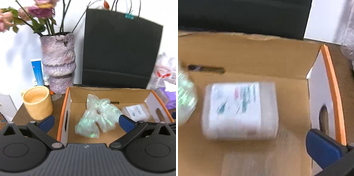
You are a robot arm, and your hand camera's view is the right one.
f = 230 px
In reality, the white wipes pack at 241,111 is 9 cm wide.
